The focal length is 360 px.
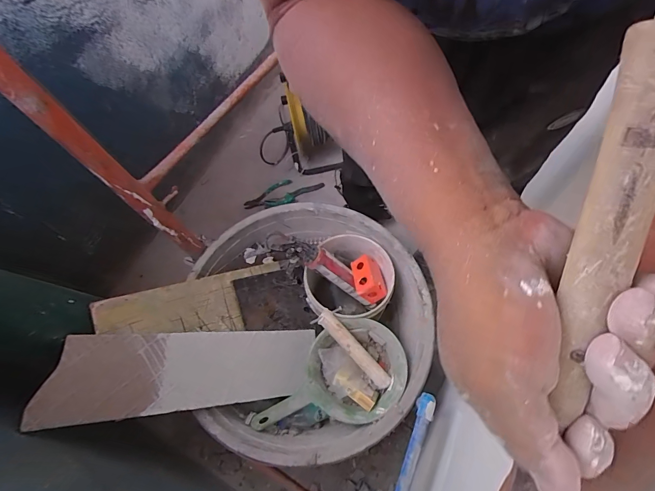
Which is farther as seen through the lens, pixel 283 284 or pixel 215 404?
pixel 283 284

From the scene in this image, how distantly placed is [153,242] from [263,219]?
0.468 meters

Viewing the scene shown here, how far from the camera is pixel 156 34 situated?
0.845 metres

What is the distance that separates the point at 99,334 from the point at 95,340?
1.4 cm

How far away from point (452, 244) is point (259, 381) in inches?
29.51

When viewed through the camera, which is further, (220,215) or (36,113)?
(220,215)

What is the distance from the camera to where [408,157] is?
0.182 metres

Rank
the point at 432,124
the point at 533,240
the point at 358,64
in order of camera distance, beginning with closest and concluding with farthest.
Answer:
the point at 533,240, the point at 432,124, the point at 358,64

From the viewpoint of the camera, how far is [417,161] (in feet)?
0.591

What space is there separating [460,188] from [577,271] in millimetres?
60

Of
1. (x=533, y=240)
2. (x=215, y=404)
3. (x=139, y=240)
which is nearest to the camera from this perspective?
(x=533, y=240)

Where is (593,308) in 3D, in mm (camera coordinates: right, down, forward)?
(102, 24, 137)

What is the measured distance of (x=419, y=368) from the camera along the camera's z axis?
756 mm

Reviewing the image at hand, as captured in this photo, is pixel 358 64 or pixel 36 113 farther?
pixel 36 113

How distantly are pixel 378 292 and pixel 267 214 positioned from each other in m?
0.340

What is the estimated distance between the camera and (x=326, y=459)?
696 millimetres

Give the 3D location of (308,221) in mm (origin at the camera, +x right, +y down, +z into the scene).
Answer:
(-53, -69, 1007)

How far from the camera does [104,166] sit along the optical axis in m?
0.665

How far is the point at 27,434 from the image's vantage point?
1.972ft

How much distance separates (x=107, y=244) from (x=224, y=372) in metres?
0.519

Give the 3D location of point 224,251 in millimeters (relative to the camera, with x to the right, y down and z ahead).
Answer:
(-257, 14, 910)

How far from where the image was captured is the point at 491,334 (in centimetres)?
13.7

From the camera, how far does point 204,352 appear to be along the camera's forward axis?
77.5cm
